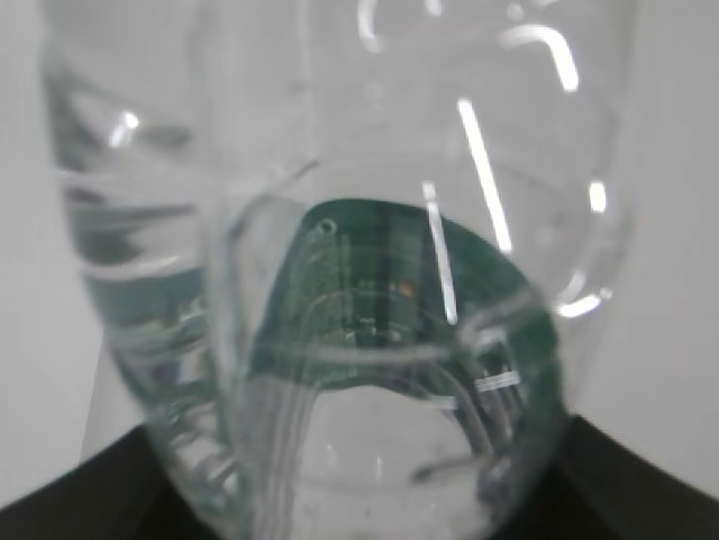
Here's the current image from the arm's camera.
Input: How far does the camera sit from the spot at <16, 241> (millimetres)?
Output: 359
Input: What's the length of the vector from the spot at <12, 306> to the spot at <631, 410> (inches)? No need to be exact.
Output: 14
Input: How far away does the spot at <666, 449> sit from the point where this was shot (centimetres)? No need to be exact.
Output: 24
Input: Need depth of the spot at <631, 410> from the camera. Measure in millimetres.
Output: 250
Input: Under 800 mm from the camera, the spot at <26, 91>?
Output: yes
